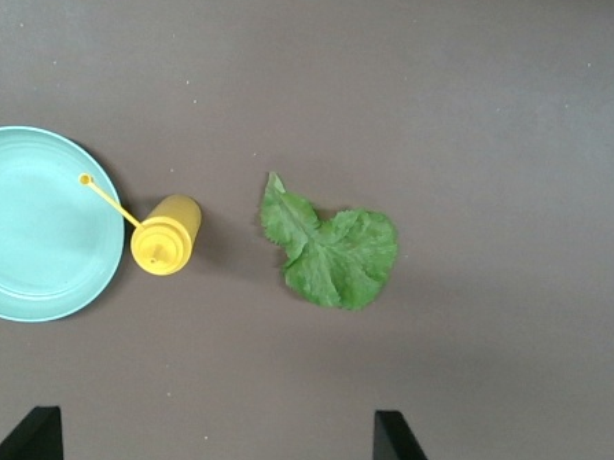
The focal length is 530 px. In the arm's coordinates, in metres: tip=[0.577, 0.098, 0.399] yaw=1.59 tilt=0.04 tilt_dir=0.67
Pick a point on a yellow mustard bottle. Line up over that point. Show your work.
Yellow mustard bottle: at (166, 236)
Where the gripper would land: (233, 228)
Offset right in the image ≈ -0.049 m
Offset up in the image ≈ 0.017 m
Image right, in the arm's axes = (cos(yaw), sin(yaw)) = (cos(1.59), sin(1.59)) = (-0.019, 1.000)
Image up, in the arm's axes = (-sin(yaw), cos(yaw)) = (-1.000, -0.019)
Move = offset right × image right + offset up × image up = -0.049 × (-0.019, 1.000) + 0.017 × (-1.000, -0.019) = (-0.016, -0.049) m
New position = tip + move = (0.577, 0.098) + (-0.016, -0.049) = (0.561, 0.049) m
Length of the move = √((-0.016)² + (-0.049)²) = 0.052 m
Lined up before moving (within 0.02 m)? 0.052 ≥ 0.02, so no
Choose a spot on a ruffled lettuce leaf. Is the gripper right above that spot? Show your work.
Ruffled lettuce leaf: at (335, 257)
Where the gripper would land: (233, 228)
Offset right in the image ≈ 0.106 m
Offset up in the image ≈ -0.031 m
Image right, in the arm's axes = (cos(yaw), sin(yaw)) = (cos(1.59), sin(1.59)) = (-0.019, 1.000)
Image up, in the arm's axes = (-sin(yaw), cos(yaw)) = (-1.000, -0.019)
Move = offset right × image right + offset up × image up = 0.106 × (-0.019, 1.000) + (-0.031) × (-1.000, -0.019) = (0.029, 0.107) m
New position = tip + move = (0.577, 0.098) + (0.029, 0.107) = (0.606, 0.205) m
Length of the move = √(0.029² + 0.107²) = 0.111 m
Lined up (within 0.02 m)? 0.111 ≥ 0.02, so no
